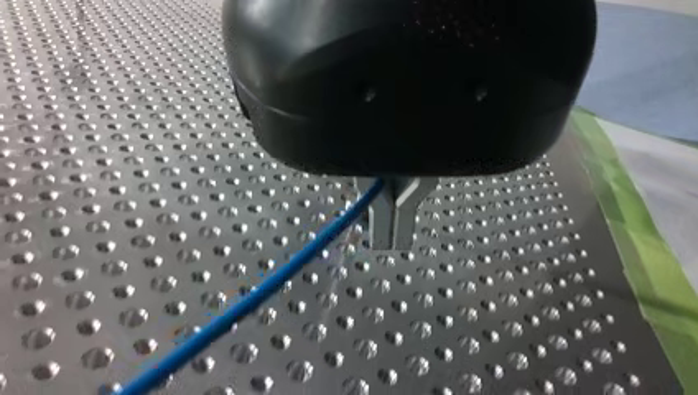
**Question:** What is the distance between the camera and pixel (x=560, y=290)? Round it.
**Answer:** approximately 10 inches

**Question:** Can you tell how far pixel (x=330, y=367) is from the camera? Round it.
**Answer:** approximately 7 inches

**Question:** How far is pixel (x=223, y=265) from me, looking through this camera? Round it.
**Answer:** approximately 8 inches

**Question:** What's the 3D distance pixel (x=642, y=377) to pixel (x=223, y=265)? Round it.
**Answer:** approximately 7 inches

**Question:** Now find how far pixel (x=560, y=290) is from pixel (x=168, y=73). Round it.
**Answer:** approximately 12 inches

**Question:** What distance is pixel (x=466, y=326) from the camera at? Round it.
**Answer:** approximately 8 inches

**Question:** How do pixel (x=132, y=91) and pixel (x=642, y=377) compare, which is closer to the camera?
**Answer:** pixel (x=642, y=377)

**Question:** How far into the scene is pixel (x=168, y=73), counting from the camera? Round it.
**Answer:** approximately 15 inches

